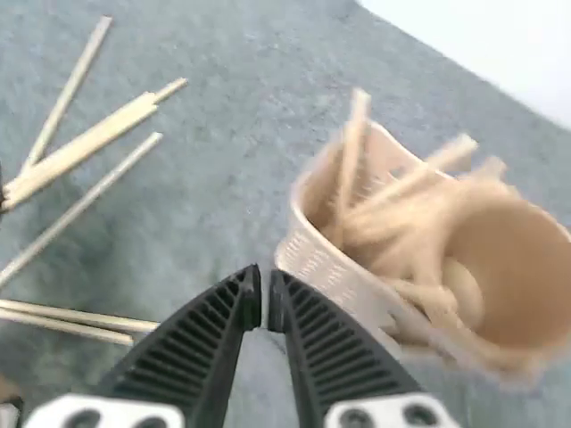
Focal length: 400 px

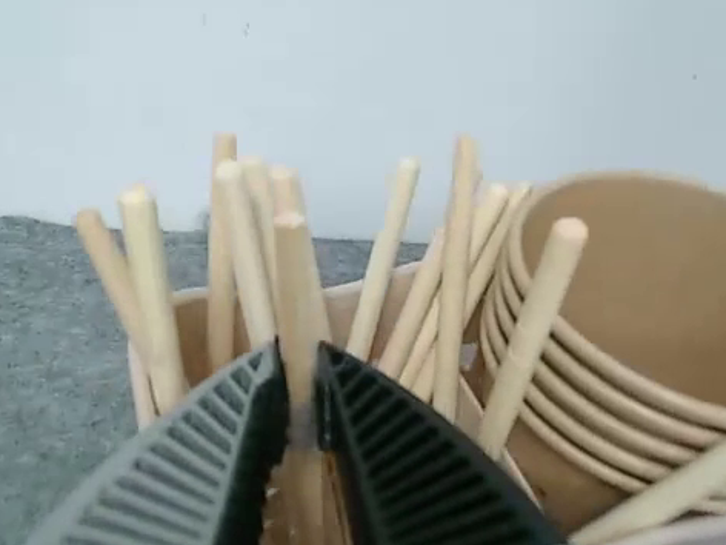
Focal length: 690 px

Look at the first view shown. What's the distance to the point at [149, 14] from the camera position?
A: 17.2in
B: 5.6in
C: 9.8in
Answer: A
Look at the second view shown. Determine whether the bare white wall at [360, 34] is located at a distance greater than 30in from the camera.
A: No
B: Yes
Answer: A
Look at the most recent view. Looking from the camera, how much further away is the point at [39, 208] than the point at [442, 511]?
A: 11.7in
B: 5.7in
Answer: A
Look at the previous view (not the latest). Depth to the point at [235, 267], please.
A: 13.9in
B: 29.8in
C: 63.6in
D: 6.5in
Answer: A
